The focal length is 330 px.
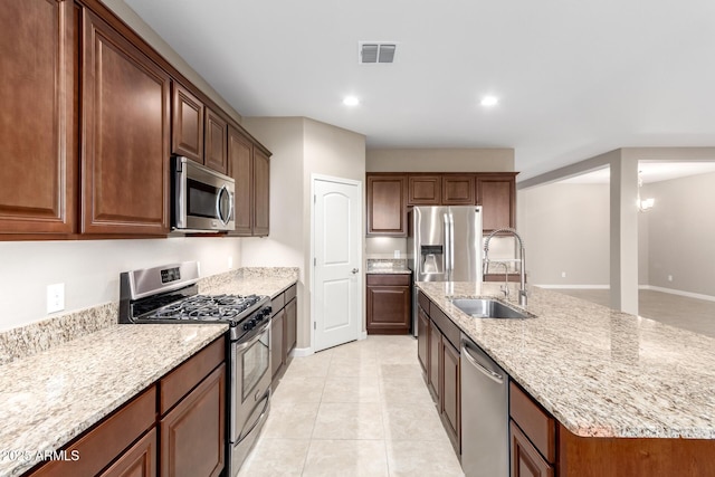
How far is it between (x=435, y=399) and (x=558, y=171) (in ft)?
19.5

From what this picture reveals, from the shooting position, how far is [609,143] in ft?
15.9

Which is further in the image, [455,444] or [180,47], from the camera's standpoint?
[180,47]

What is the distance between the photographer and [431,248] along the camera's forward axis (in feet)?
14.7

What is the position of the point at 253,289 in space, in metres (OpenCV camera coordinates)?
(-0.90, 0.44, 2.85)

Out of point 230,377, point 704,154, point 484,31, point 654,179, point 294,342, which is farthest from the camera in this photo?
point 654,179

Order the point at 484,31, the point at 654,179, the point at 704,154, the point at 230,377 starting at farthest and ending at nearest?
the point at 654,179 > the point at 704,154 > the point at 484,31 > the point at 230,377

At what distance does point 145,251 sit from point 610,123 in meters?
5.03

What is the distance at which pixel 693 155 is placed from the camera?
5.07 m

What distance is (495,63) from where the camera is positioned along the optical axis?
2.63 metres

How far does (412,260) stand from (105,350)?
3713 millimetres

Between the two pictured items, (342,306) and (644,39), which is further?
(342,306)

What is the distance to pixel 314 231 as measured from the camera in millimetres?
3846

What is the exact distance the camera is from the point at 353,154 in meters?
4.32

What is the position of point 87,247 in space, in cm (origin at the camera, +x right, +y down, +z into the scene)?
(-140, 5, 171)

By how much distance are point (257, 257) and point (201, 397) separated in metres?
2.35

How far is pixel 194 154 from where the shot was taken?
2.10 m

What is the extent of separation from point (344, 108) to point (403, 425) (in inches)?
119

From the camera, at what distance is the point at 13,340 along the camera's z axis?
1272 millimetres

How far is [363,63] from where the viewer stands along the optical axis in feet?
8.61

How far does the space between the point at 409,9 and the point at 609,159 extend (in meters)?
4.97

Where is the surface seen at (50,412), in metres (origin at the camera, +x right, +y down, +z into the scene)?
(-0.83, 0.47, 0.89)

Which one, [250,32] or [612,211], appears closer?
[250,32]
